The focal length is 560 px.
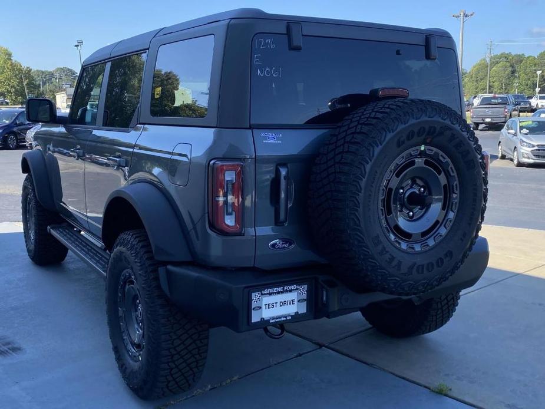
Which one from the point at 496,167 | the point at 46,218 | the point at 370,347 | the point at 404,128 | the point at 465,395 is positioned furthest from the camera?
the point at 496,167

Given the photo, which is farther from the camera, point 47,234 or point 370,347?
point 47,234

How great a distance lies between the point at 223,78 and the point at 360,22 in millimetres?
944

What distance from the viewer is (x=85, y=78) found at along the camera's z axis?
191 inches

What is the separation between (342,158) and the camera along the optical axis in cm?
255

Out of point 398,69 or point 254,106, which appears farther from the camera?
point 398,69

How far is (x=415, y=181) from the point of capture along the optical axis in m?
2.78

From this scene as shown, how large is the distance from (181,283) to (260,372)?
1.08 meters

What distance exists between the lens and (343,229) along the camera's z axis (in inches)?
99.3

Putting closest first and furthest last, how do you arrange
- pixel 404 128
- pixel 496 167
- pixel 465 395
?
pixel 404 128
pixel 465 395
pixel 496 167

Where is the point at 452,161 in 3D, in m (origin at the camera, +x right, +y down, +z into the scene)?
(0.90, -0.21, 2.78)

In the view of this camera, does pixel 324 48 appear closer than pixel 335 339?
Yes

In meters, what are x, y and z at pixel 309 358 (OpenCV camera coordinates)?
(0.25, 1.02, 3.69)

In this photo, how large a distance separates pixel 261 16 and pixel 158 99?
0.89 meters

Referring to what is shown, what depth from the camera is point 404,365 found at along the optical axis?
3.63 m

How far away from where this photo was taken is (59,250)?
5668 millimetres

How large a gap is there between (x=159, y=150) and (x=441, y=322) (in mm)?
2242

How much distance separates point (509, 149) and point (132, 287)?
15.1m

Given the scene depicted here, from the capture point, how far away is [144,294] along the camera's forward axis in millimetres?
2893

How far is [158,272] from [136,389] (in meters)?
0.72

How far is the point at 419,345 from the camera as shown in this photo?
394 centimetres

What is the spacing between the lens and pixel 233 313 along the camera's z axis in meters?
2.61

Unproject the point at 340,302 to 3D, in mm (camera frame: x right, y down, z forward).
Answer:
(337, 485, 2764)
